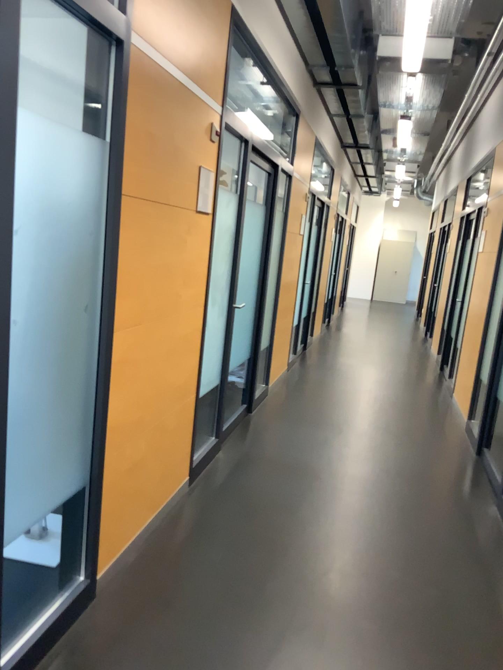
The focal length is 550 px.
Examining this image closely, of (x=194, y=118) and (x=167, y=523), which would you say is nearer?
(x=194, y=118)

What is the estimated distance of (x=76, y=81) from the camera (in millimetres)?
1801

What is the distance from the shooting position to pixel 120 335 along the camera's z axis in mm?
2127

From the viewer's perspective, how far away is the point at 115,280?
2.01 m

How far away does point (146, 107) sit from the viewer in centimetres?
207

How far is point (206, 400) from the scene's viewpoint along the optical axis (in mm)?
3402

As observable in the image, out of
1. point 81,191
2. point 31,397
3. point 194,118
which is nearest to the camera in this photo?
point 31,397

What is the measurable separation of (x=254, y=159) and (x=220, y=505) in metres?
2.41

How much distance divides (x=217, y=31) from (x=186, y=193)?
853 millimetres

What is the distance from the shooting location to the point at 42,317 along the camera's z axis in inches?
63.5

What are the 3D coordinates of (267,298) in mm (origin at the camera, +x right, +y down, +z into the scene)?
(125, -296, 4723)

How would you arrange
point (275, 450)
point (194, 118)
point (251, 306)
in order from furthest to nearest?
point (251, 306) → point (275, 450) → point (194, 118)

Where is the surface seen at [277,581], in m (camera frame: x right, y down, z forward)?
(0.11, 1.09, 2.42)

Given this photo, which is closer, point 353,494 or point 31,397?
point 31,397

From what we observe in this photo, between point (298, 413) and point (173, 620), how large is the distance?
2760 millimetres

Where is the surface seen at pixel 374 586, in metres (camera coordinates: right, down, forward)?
(0.54, 1.13, 2.46)

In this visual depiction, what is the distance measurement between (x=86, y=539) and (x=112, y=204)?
4.18 ft

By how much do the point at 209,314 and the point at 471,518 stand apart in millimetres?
1947

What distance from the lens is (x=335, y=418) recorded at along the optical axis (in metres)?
4.72

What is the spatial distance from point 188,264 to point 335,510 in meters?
1.61

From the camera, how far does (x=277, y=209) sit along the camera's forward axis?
475cm

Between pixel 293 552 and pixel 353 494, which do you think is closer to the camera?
pixel 293 552

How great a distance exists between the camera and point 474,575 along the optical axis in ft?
8.67
